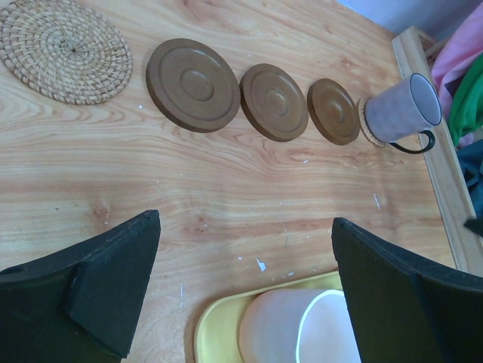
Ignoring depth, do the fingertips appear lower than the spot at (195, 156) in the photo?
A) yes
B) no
A
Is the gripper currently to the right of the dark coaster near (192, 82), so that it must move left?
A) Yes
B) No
A
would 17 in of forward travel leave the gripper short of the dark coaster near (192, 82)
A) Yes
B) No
B
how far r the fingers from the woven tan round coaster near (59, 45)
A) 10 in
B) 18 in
A
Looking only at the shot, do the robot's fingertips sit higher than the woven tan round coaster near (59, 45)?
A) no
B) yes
A
